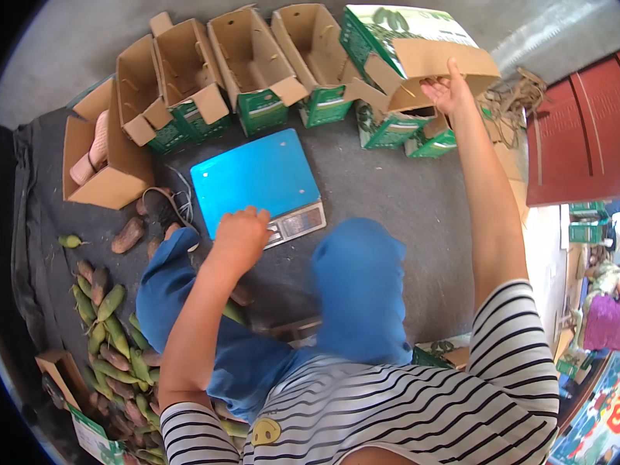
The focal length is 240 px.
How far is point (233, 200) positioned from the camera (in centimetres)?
62.7

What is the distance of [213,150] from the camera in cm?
74.3

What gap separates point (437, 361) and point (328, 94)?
0.879m

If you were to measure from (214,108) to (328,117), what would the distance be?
37.4 cm

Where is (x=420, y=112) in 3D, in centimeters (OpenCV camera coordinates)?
(27.3, -30.6, 50.0)

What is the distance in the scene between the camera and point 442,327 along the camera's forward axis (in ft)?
2.635

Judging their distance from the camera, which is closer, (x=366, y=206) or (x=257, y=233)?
(x=257, y=233)

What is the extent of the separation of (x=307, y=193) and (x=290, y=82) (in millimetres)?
297

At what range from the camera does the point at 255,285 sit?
0.721 meters

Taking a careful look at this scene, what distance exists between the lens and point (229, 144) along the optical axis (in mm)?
741

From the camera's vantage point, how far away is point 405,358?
1.357ft

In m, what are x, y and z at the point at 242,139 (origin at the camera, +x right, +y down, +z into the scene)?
(-0.232, -0.310, 0.740)

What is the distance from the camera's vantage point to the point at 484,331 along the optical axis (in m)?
0.198

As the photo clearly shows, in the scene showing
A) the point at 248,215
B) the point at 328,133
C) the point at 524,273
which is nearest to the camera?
the point at 524,273

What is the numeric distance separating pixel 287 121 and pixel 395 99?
393 mm

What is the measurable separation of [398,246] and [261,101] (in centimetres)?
49.0

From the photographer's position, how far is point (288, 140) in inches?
25.47

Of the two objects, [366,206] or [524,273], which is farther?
[366,206]

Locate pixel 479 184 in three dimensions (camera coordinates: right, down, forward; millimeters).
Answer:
(234, -66, 266)

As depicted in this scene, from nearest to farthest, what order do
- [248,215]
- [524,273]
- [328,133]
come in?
[524,273] < [248,215] < [328,133]

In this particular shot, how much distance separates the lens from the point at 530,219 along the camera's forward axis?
871mm

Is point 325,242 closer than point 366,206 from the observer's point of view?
Yes

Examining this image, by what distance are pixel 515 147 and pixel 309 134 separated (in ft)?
3.693
